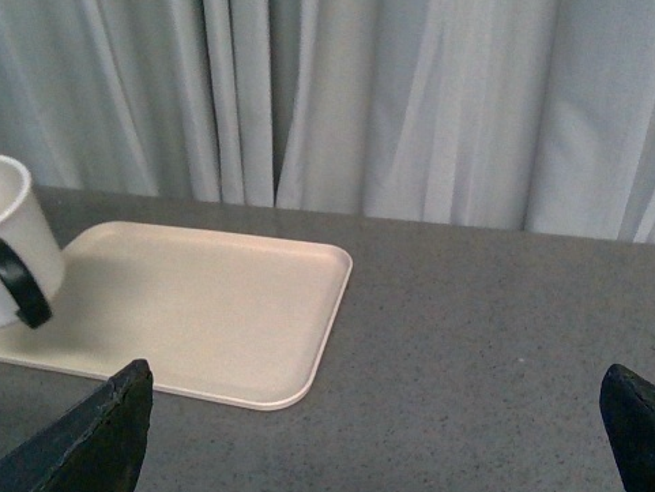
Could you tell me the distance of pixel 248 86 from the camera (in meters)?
0.599

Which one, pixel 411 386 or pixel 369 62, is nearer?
pixel 411 386

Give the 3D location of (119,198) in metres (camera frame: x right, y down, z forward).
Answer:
(-0.275, -0.063, 0.719)

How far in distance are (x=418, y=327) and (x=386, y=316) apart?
0.032 metres

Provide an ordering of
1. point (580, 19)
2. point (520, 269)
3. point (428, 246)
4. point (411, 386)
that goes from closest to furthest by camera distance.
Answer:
point (411, 386)
point (580, 19)
point (520, 269)
point (428, 246)

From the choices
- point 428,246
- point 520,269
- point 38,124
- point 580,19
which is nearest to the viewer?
point 580,19

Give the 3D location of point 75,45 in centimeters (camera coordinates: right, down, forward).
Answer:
(-29.6, -23.6, 64.1)

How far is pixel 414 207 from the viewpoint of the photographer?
63.5 cm

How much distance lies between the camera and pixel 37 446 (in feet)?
0.243

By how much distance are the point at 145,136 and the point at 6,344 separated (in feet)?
1.030

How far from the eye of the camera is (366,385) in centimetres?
42.3

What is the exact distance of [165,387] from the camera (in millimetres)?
418

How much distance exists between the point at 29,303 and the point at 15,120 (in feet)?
1.560

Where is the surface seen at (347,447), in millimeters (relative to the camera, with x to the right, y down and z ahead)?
(14, 140, 373)

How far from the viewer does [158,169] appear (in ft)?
2.343

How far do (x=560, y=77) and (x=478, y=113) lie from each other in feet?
0.273

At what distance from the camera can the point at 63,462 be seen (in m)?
0.071

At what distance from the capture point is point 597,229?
587mm

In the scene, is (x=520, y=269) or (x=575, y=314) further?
(x=520, y=269)

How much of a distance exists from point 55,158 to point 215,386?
460mm

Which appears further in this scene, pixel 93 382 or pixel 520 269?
pixel 520 269

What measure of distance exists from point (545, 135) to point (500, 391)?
0.285 m

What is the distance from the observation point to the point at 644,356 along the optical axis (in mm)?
445
